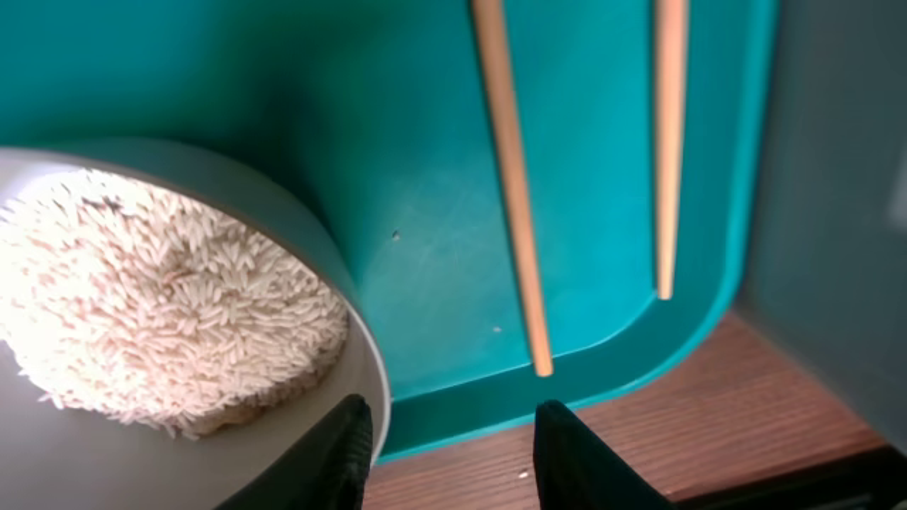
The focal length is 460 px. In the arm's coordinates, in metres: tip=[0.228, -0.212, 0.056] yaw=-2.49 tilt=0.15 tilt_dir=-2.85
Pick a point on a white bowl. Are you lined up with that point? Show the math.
White bowl: at (80, 461)
Going straight down, the gripper lands at: (426, 270)
Offset right in the picture ≈ -0.106 m
Offset up in the picture ≈ -0.044 m
Picture right, in the arm's axes = (cos(yaw), sin(yaw)) = (cos(-2.49), sin(-2.49)) = (-0.795, -0.606)
Picture up, in the arm's axes = (-sin(yaw), cos(yaw)) = (0.606, -0.795)
Move = offset right · picture right + offset up · picture up = -0.106 · (-0.795, -0.606) + (-0.044) · (0.606, -0.795) = (0.058, 0.099) m
Target = tip + move = (0.228, -0.212) + (0.058, 0.099) = (0.286, -0.113) m
Length of the move = √(0.058² + 0.099²) = 0.115 m
Lined up (within 0.02 m)? 0.115 ≥ 0.02, so no
